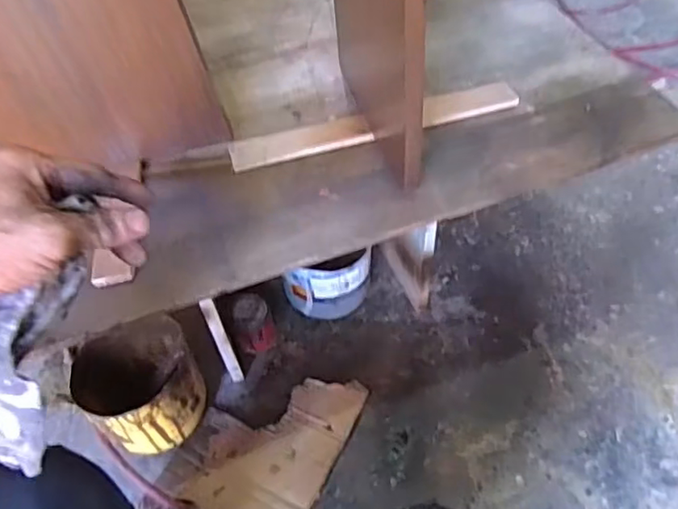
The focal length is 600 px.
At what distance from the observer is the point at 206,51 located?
2.895 feet

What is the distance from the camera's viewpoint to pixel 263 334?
3.272 feet

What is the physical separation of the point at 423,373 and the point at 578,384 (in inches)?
9.84

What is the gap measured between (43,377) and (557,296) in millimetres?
901

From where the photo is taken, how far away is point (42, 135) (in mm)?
675

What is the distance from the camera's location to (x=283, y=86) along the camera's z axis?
0.820 m

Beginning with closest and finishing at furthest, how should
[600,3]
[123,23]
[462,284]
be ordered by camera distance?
[123,23]
[462,284]
[600,3]

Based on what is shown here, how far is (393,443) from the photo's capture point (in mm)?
921

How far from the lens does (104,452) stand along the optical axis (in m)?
0.907

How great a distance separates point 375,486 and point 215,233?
47.6 centimetres

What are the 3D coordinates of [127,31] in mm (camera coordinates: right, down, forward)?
(-207, -217, 582)

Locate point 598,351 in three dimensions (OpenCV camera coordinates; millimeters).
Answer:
(437, 162, 1004)

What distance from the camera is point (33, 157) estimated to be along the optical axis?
0.349 meters

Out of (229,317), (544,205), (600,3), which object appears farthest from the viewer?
(600,3)

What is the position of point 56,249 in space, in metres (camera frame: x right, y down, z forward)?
(-0.156, -0.003, 0.329)

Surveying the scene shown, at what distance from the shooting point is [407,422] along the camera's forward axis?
942 millimetres

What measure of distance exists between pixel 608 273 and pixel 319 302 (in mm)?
553

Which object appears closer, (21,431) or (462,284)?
(21,431)

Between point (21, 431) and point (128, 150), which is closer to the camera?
point (21, 431)

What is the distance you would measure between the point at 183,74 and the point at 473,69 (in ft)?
1.345

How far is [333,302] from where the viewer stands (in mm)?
1005

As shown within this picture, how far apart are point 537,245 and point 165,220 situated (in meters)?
0.771

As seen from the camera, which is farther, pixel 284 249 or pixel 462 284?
pixel 462 284
